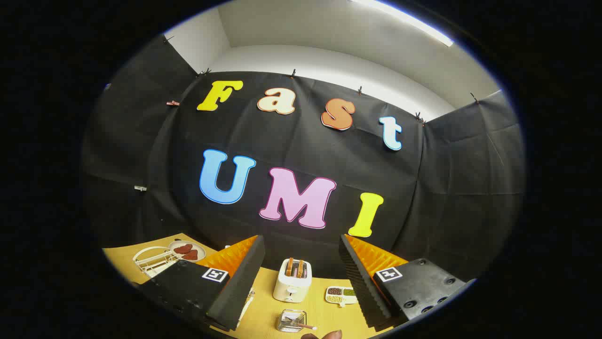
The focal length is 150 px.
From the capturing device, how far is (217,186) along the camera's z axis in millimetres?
751

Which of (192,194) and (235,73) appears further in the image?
(235,73)

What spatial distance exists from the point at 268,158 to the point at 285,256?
629 mm

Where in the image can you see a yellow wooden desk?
[263, 310]

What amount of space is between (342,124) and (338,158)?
25.6cm

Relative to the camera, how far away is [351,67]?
1.008 m

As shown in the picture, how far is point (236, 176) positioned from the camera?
76.8 cm

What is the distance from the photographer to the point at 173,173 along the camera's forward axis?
72.4cm

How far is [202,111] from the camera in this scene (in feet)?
2.589

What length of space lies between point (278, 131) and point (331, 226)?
672mm

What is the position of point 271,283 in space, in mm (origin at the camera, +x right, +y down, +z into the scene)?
(-153, 569, 526)

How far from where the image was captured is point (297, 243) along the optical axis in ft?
2.499

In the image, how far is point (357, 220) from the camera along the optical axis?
0.819m

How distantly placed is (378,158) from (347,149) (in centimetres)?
21.8

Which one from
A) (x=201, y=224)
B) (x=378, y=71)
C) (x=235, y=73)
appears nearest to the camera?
(x=201, y=224)

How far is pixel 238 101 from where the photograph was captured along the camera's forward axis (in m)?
0.825

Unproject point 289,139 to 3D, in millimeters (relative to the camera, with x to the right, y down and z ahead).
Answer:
(-88, -232, 830)

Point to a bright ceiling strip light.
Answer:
(410, 19)

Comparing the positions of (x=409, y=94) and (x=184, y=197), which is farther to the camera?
(x=409, y=94)
